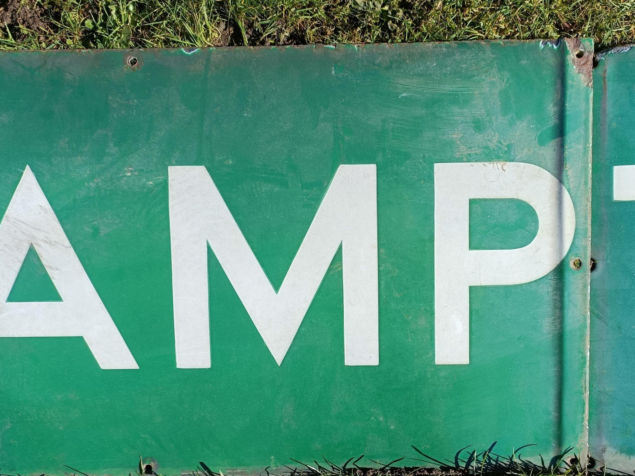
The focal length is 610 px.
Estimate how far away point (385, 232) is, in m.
0.830
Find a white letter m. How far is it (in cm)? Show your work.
Position in the image: (251, 278)
Opposite edges: (171, 265), (377, 265)
Size in the image = 377 - 171 = 206 px
Physical size ~ 28.0 cm
Depth = focal length * physical size / size in the image = 610 * 28.0 / 206 = 82.9 cm
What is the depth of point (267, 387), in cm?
84.0
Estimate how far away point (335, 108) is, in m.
0.827
